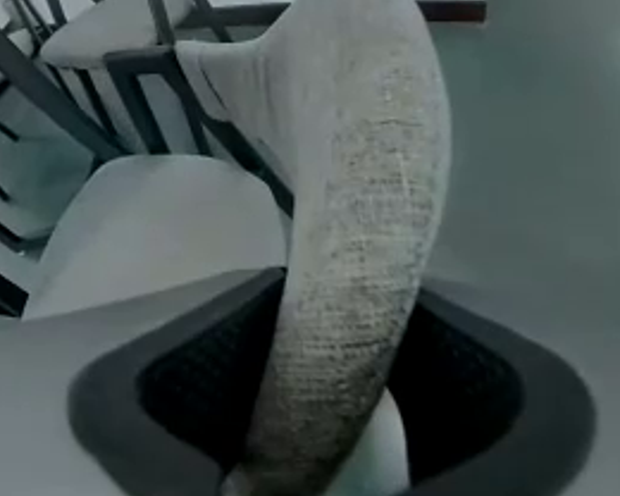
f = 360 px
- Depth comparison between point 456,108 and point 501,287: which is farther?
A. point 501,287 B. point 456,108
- B
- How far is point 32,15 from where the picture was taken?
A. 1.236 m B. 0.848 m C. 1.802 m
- B
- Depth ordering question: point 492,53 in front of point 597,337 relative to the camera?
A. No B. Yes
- A
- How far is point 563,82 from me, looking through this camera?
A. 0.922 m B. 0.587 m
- A
